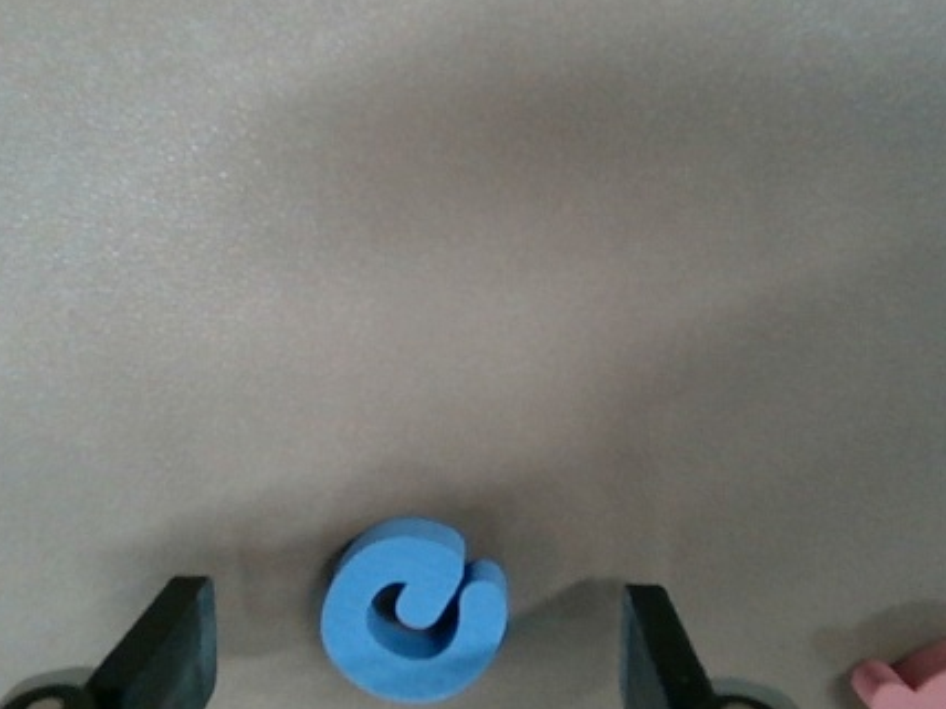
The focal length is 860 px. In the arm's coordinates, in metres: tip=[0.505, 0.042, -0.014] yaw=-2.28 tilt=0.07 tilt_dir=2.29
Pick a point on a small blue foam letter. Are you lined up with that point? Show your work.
Small blue foam letter: at (416, 610)
Spot straight below the gripper: (417, 638)
Gap right in the picture: about 0.002 m
Gap up in the picture: about 0.013 m
Picture right, in the arm's axes = (cos(yaw), sin(yaw)) = (cos(-2.28), sin(-2.28)) = (-0.651, -0.759)
Picture up, in the arm's axes = (-sin(yaw), cos(yaw)) = (0.759, -0.651)
Move = gap right * picture right + gap up * picture up = 0.002 * (-0.651, -0.759) + 0.013 * (0.759, -0.651) = (0.009, -0.010) m
Target = tip + move = (0.505, 0.042) + (0.009, -0.010) = (0.514, 0.032) m
Length of the move = sqrt(0.009^2 + (-0.010)^2) = 0.013 m
Lined up (within 0.02 m)? 0.013 < 0.02, so yes
